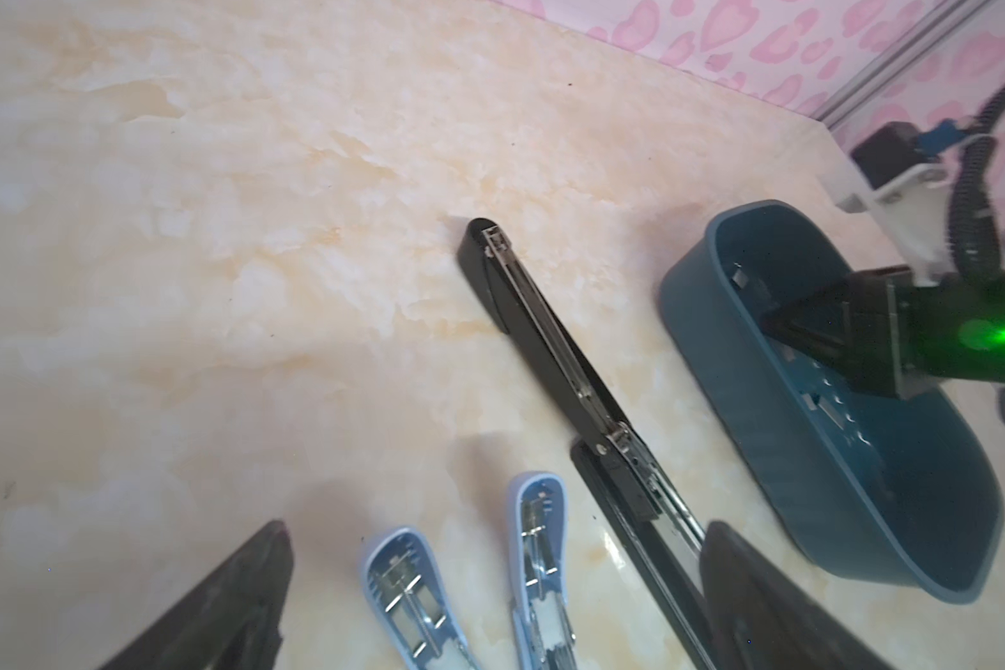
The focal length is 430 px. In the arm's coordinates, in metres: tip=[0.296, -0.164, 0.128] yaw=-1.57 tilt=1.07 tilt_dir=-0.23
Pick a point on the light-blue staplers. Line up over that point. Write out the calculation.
Light-blue staplers: at (416, 587)
Going straight down, the gripper lands at: (396, 565)
Error right in the picture ~ 0.012 m
Error up in the picture ~ -0.007 m
Picture right, in the arm's axes = (cos(yaw), sin(yaw)) = (cos(-1.57), sin(-1.57)) = (0.001, -1.000)
Picture up, in the arm's axes = (-sin(yaw), cos(yaw)) = (1.000, 0.001)
Move = error right * picture right + error up * picture up = 0.012 * (0.001, -1.000) + (-0.007) * (1.000, 0.001) = (-0.007, -0.012) m
Target = tip + move = (0.296, -0.164) + (-0.007, -0.012) = (0.289, -0.176) m
Distance to move = sqrt((-0.007)**2 + (-0.012)**2) = 0.014 m
Lined up before the move (within 0.02 m)? 0.014 < 0.02, so yes
